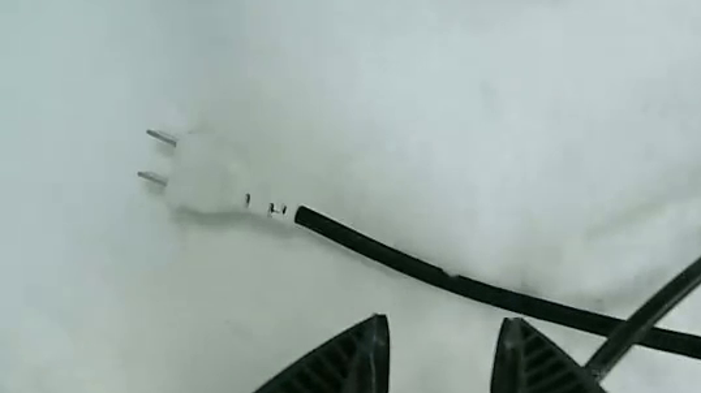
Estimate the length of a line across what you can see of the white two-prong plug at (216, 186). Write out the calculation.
True size ≈ 2.4 cm
Opposite edges: (214, 212), (220, 139)
Apparent size = √((220 − 214)² + (212 − 139)²) = 73 px
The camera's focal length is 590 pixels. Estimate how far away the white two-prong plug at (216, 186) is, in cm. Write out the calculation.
Depth = focal length × true size ÷ apparent size = 590 × 2.4 ÷ 73 = 19.4 cm
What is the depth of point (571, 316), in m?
0.163
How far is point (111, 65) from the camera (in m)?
0.203
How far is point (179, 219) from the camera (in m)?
0.202
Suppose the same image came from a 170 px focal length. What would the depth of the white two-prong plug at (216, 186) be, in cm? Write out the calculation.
Depth = focal length × true size ÷ apparent size = 170 × 2.4 ÷ 73 = 5.6 cm
